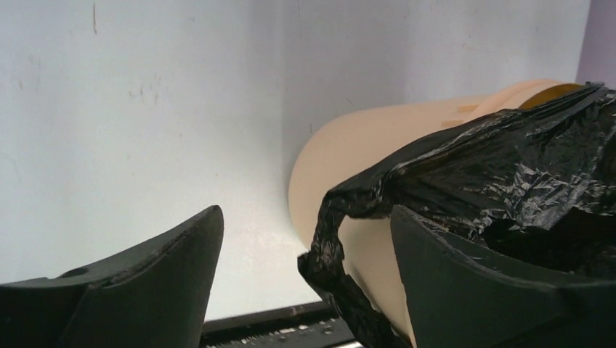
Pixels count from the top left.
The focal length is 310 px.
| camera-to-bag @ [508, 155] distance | 0.160 m |
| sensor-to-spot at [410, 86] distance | 0.457 m |
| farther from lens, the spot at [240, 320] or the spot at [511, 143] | the spot at [240, 320] |
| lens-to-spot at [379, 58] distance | 0.425 m |
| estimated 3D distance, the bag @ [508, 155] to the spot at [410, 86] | 0.324 m |
